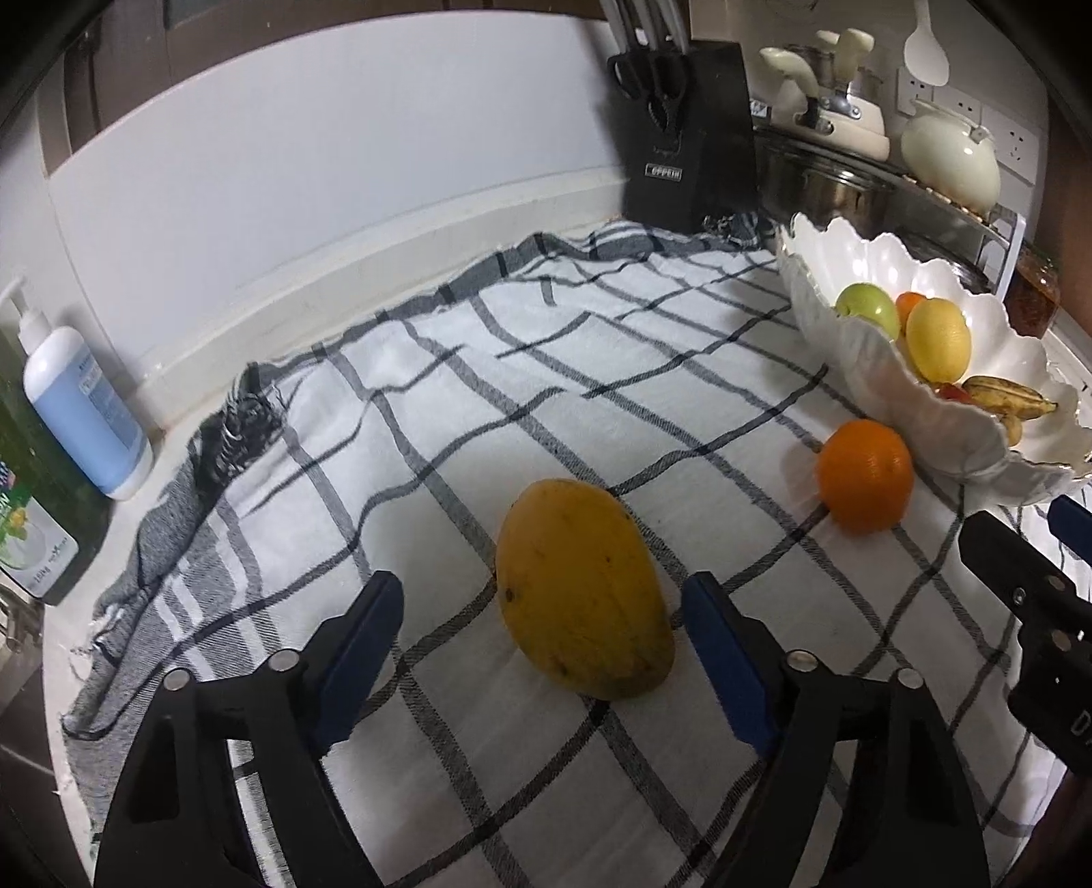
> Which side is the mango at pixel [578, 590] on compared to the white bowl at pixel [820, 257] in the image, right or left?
Left
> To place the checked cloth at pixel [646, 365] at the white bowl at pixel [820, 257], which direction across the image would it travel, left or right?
Right
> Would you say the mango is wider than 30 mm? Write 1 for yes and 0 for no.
1
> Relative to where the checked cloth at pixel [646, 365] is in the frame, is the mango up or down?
Down
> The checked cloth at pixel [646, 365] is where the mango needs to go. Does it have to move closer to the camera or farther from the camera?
Farther
